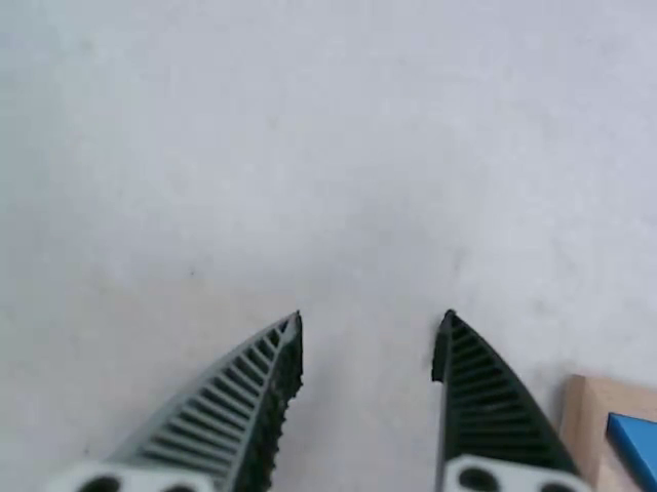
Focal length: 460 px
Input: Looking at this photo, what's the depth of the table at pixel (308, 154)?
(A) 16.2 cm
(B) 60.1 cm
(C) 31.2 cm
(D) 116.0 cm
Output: A
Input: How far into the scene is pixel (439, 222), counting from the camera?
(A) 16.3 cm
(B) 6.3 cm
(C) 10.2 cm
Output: A
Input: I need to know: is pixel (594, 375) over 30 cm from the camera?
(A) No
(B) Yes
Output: A
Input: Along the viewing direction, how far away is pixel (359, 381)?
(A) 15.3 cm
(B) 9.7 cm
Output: A
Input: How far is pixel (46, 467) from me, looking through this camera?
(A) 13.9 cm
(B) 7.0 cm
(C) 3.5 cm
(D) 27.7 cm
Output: A
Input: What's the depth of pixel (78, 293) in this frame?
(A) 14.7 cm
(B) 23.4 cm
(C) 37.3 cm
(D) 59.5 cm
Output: A
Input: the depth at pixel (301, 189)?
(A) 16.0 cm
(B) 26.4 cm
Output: A
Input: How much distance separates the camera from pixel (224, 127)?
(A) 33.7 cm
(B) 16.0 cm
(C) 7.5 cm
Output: B
